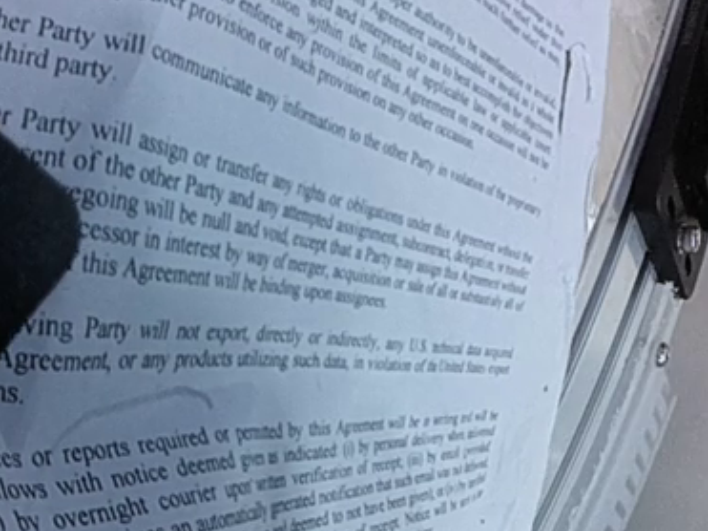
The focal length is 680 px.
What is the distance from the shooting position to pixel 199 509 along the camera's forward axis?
0.109 m

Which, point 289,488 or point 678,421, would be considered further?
point 678,421

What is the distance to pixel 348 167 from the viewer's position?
127 mm

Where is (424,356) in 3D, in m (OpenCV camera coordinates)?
(0.016, 0.020, 0.150)

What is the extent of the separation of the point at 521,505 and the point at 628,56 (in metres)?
0.155

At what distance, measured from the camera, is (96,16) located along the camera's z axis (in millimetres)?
88

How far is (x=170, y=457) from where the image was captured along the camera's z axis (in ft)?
0.343

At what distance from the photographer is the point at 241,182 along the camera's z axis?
4.32 inches

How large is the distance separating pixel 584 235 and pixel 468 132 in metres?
0.070

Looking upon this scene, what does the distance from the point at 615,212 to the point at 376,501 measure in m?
0.131

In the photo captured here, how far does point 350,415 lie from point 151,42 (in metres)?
0.081

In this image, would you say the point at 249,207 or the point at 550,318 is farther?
the point at 550,318

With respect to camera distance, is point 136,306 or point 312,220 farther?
point 312,220

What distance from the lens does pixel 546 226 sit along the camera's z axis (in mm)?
183

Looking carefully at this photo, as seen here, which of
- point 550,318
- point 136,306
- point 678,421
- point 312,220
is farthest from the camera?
point 678,421

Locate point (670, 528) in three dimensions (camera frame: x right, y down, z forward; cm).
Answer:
(18.1, 14.1, 33.0)

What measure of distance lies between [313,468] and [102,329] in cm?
5.5

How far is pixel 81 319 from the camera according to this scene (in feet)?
0.300

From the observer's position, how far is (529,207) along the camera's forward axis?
0.175 meters

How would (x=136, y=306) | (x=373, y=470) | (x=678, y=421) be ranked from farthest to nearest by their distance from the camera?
(x=678, y=421) > (x=373, y=470) > (x=136, y=306)

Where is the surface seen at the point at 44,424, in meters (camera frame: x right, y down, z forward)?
(-0.044, 0.023, 0.088)

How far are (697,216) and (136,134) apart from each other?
0.745 feet

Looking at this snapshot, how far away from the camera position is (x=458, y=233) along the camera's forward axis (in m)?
0.154
